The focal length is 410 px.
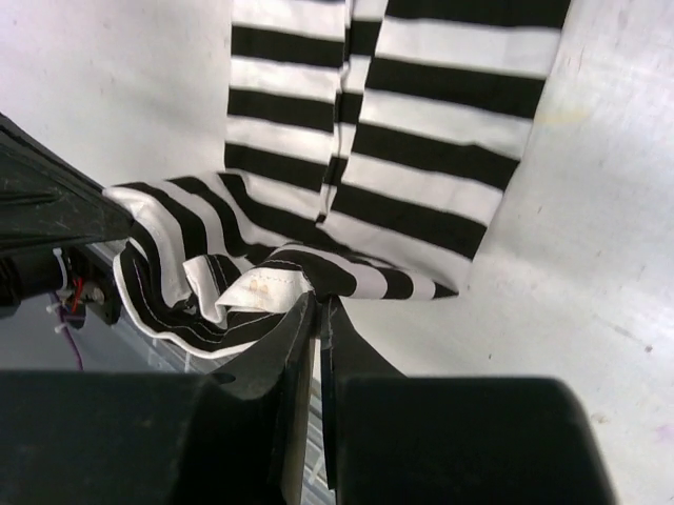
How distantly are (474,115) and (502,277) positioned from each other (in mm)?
89

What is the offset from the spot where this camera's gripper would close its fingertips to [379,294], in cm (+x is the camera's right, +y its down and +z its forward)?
(2.4, -0.1, 2.8)

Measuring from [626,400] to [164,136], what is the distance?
0.370 metres

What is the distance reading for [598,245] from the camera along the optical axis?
0.657 ft

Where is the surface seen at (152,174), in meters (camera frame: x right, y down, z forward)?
(-0.166, -0.076, 0.368)

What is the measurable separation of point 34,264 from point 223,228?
13.09 inches

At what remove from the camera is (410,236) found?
9.88 inches

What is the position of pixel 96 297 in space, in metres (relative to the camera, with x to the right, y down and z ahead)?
(-0.276, 0.044, 0.469)

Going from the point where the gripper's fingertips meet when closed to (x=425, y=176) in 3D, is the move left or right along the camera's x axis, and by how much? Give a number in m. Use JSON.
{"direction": "right", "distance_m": 0.057}

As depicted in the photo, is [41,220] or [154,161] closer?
[41,220]

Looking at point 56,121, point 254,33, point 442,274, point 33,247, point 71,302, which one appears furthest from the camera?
point 71,302

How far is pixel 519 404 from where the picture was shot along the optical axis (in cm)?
3.2

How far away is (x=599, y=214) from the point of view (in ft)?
0.645

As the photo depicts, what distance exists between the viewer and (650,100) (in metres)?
0.176

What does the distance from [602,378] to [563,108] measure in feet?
0.457

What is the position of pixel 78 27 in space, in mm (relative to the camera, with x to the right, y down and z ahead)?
(-235, -210, 371)

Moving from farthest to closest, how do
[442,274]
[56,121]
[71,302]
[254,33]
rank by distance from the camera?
[71,302], [56,121], [254,33], [442,274]

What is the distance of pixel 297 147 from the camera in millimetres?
277

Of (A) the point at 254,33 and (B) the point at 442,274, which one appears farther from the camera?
(A) the point at 254,33

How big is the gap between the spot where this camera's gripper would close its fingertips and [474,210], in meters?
0.121

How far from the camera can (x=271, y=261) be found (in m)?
0.155

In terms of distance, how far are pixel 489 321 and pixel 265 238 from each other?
0.513ft

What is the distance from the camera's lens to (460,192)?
0.750 feet

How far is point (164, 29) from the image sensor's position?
31.5 centimetres

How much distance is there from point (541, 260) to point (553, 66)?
3.71 inches

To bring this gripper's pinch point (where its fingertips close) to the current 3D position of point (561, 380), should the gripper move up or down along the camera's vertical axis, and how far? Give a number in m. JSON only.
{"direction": "down", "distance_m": 0.051}
